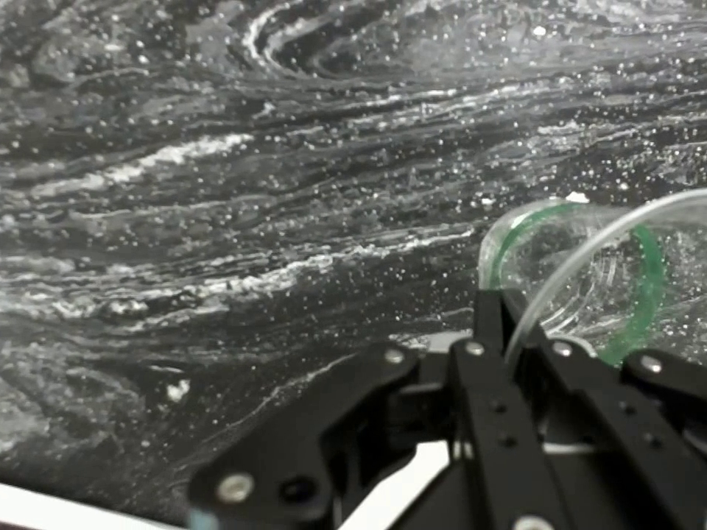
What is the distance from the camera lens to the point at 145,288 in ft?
0.712

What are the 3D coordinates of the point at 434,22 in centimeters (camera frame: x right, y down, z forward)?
(2.7, -8.0, 17.6)

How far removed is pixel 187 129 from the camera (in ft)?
0.614

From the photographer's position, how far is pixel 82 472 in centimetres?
26.4

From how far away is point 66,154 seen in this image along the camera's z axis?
0.188 meters

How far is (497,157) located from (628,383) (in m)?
0.110

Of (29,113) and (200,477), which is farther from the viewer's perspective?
(29,113)

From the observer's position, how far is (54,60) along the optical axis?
0.173 metres

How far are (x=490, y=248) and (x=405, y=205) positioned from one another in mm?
42

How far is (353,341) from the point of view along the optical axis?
240mm

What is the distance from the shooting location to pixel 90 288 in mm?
215

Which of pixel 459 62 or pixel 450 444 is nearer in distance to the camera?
pixel 450 444

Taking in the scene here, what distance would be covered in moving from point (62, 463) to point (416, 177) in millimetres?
209

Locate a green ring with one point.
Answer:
(647,295)

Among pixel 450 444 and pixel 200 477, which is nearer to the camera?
pixel 200 477

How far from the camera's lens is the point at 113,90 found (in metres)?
0.179

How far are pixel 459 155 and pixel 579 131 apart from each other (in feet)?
0.152

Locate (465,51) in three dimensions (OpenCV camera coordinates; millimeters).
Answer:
(38, -72, 181)
